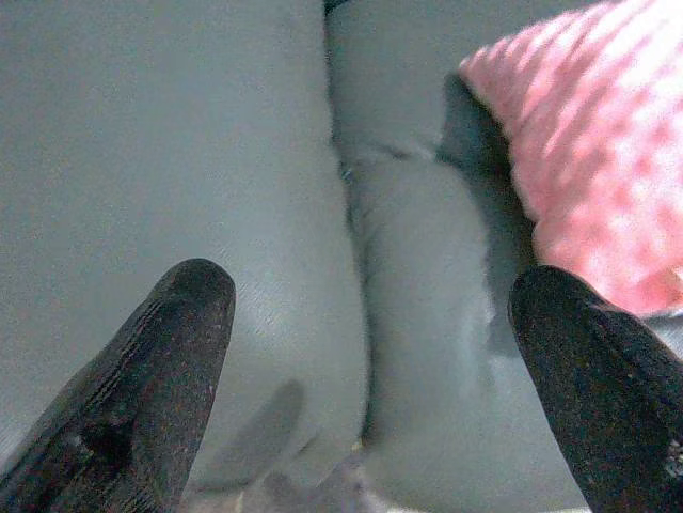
Does the camera see pixel (614, 122) at a greater distance than pixel (90, 375)? Yes or no?
Yes.
Given pixel (170, 375) and pixel (644, 60), return the one closer to the camera.
Pixel (170, 375).
whether pixel (275, 173) is farther from the viewer than pixel (29, 311)
Yes or no?
Yes.
